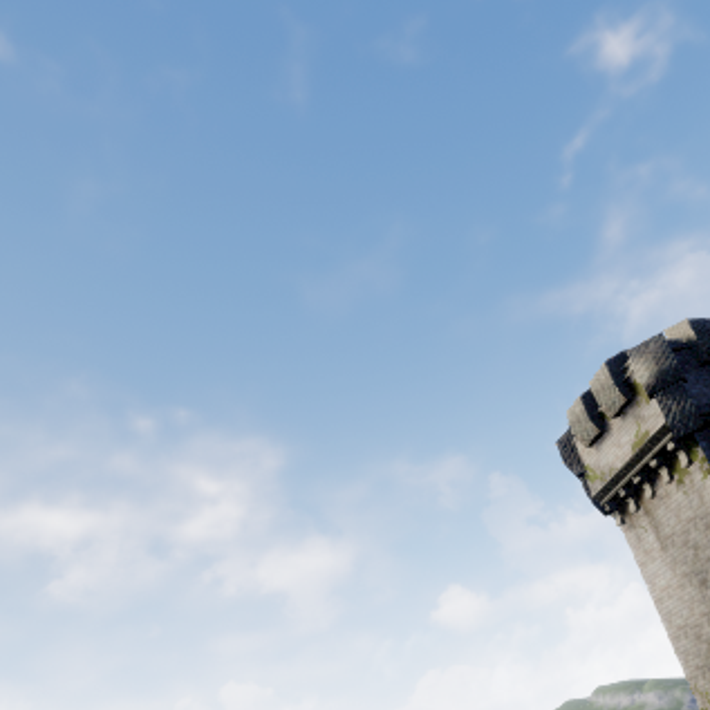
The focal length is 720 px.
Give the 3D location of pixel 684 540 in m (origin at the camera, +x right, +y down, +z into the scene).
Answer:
(11.92, 6.76, 23.87)

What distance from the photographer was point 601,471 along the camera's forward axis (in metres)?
27.7

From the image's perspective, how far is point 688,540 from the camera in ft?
77.6

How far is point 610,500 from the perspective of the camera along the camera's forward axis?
90.1 ft

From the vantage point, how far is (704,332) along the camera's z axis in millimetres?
25311

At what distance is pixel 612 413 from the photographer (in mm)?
26527

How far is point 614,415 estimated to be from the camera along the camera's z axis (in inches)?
1043

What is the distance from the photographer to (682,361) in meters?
24.9

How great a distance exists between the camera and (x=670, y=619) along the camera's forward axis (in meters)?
24.5

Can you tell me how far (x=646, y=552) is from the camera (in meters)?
25.9

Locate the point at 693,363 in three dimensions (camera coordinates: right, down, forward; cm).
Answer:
(1225, 45, 2495)
